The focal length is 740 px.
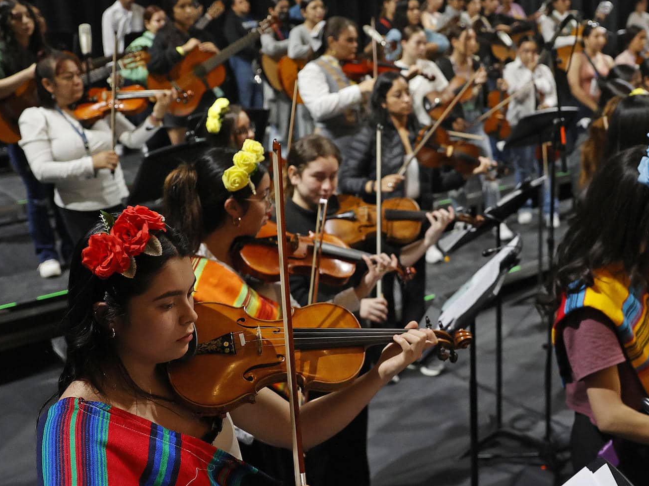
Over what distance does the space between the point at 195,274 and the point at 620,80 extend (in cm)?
407

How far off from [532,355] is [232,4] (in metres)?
6.16

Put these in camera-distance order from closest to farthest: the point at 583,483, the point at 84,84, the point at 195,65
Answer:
the point at 583,483 → the point at 84,84 → the point at 195,65

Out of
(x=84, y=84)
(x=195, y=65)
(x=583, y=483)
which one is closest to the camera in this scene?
(x=583, y=483)

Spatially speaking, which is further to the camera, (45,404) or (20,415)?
(20,415)

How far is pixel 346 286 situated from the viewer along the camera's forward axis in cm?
285

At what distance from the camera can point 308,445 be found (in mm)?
1673

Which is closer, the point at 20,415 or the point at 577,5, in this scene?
the point at 20,415

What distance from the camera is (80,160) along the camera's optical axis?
3.68m

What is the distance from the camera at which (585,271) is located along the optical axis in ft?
6.24

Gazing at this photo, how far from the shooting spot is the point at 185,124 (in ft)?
18.1

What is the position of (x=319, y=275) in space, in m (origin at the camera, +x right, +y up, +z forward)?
(-0.02, -0.12, 2.67)

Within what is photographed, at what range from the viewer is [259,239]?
229cm

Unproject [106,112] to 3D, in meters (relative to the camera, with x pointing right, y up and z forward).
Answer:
(-1.15, 0.69, 4.02)

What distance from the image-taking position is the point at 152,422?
4.17 ft

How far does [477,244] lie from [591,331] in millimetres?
3669

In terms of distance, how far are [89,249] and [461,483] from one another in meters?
2.18

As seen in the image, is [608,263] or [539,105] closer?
[608,263]

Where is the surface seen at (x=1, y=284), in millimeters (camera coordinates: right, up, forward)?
(-1815, -236, 4251)

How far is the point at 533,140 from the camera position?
4118 millimetres

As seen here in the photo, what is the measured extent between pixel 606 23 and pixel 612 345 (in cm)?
1320

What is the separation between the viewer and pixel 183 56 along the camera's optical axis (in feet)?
17.7

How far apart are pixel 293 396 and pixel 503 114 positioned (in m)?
5.29
